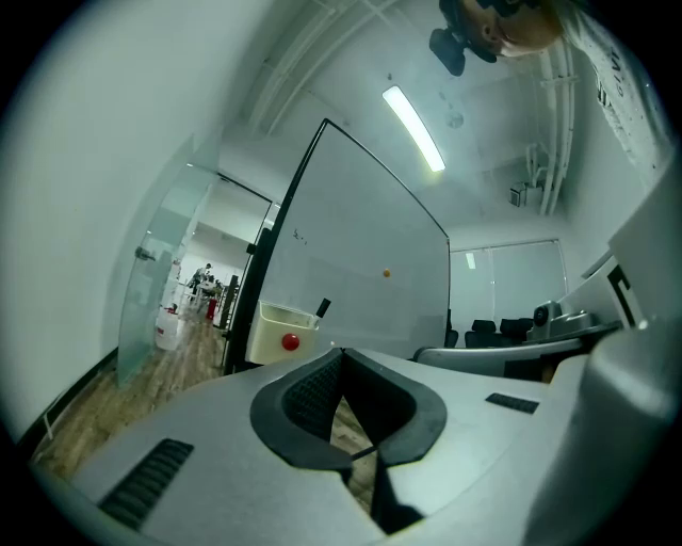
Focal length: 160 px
### Judging by depth only, is the surface at 301,201 nearer to the viewer than the surface at 212,266?
Yes

### closer one? the surface at 410,180 / the surface at 321,140
Tell me briefly.
the surface at 321,140

### Looking at this photo, what's the depth of the surface at 458,289 (m)? Roughly is fine. Tell me briefly.
2.5 m.

### If you measured from the camera, how much farther would the surface at 473,195 be than the surface at 328,376 (m)? Roughly is fine. Tell me briefly.
2.1 m more distance.

